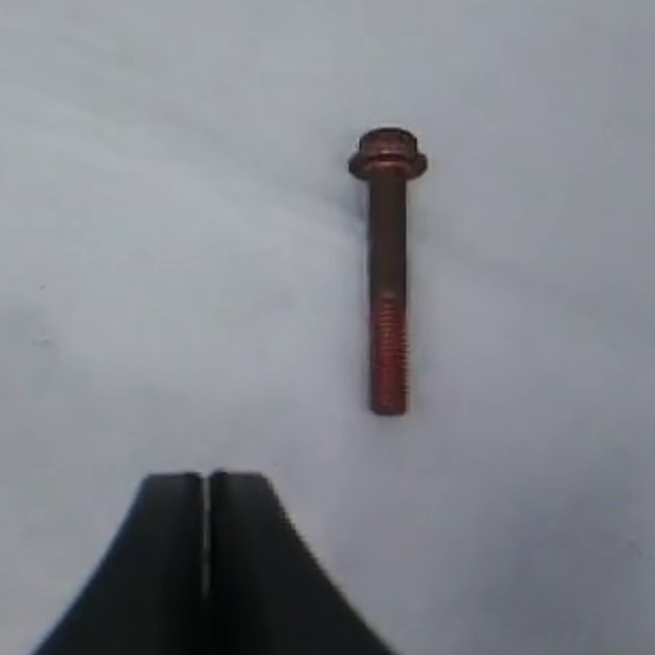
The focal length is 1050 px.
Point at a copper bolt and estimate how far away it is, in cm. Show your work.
Location: (385, 277)
Endpoints: (388, 128), (388, 415)
Size in the image = 415 - 128 = 287 px
True size ≈ 7.8 cm
Distance = focal length · true size / size in the image = 1050 · 7.8 / 287 = 28.5 cm
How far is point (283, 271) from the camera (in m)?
0.285
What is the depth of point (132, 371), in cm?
27.1
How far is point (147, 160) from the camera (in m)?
0.294
